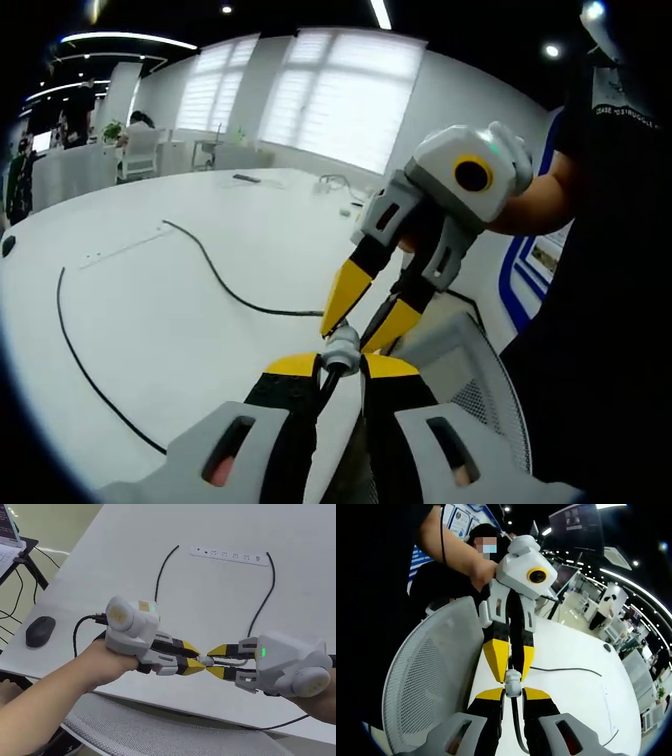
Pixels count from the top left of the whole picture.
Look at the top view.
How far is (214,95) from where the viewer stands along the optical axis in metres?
2.66

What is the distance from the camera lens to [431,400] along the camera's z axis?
0.06m

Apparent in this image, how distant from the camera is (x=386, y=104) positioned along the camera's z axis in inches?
81.45

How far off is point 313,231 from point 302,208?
0.26m

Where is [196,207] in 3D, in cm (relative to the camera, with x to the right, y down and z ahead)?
(-50.0, -16.5, 64.6)

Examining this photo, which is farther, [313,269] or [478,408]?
[313,269]

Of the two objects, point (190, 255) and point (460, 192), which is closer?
point (460, 192)

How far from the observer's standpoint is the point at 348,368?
0.344ft

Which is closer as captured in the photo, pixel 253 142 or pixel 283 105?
pixel 283 105

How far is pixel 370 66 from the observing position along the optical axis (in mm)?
1930

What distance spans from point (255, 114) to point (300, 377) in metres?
3.45

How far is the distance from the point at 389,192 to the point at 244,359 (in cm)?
28.1

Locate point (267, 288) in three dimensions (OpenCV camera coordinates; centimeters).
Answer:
(-14.1, 6.8, 42.1)

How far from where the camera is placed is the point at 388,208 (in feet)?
0.52

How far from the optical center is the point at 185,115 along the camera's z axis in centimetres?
296.8

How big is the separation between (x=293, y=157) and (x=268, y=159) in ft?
1.19

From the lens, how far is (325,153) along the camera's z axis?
2.49m
